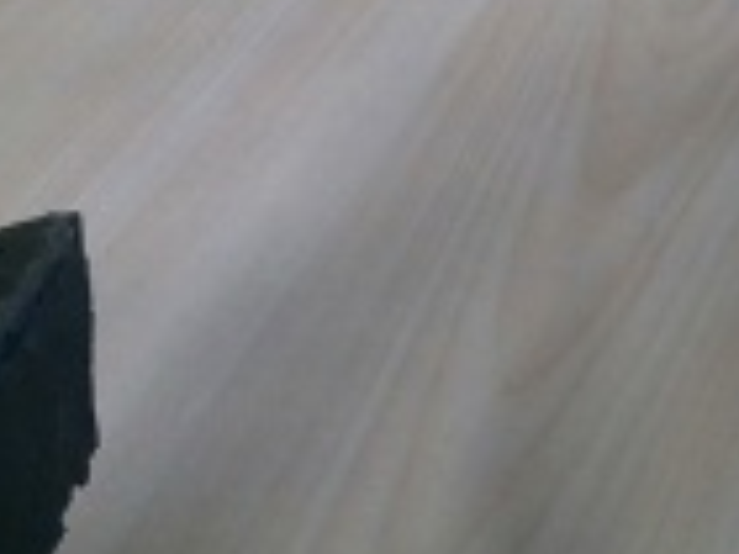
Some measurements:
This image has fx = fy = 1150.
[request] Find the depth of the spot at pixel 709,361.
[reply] 18.3 cm.
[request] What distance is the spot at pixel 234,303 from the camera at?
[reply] 18.4 cm.
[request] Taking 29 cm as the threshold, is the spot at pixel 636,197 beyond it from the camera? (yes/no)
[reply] No.
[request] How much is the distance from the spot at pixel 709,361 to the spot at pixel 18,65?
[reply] 13.4 cm.
